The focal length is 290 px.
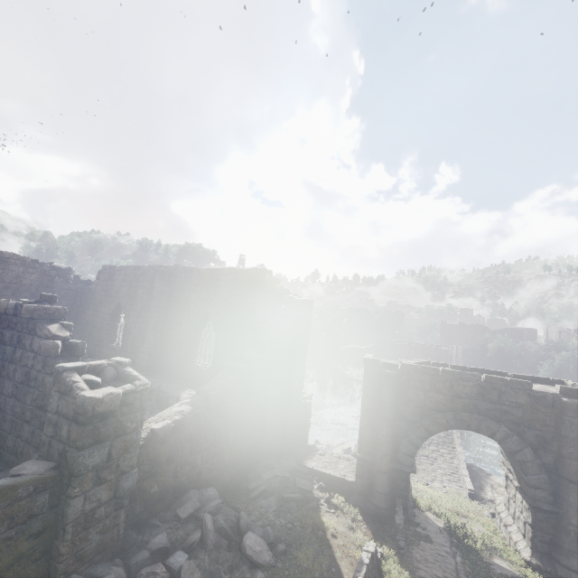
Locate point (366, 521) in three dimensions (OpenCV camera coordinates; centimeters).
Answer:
(271, 817, 1015)

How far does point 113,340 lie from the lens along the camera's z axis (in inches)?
851

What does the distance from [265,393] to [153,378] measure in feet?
26.8

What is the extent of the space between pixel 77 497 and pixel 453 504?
14056mm

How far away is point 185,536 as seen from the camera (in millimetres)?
7023

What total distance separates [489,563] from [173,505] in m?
9.39

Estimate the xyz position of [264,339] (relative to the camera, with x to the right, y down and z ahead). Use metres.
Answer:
(-1.02, 2.07, 11.91)

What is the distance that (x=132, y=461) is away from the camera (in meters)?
6.46

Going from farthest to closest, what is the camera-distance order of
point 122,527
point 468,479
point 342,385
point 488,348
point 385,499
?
point 488,348
point 342,385
point 468,479
point 385,499
point 122,527

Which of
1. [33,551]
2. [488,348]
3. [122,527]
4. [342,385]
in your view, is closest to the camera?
[33,551]

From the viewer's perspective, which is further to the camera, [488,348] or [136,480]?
[488,348]

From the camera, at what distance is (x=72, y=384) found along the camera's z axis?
588 cm

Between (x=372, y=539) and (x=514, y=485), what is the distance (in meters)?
6.05

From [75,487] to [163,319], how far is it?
45.7 feet

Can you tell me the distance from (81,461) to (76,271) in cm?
8149

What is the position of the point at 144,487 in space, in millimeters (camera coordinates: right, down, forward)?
(-3554, 4861, 7086)

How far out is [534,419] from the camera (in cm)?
964

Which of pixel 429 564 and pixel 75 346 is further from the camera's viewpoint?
pixel 429 564

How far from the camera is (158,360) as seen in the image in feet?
60.8

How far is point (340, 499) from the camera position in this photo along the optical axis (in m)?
11.0

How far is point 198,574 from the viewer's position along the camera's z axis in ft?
20.0

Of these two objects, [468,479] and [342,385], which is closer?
[468,479]

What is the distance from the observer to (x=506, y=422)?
9883 mm
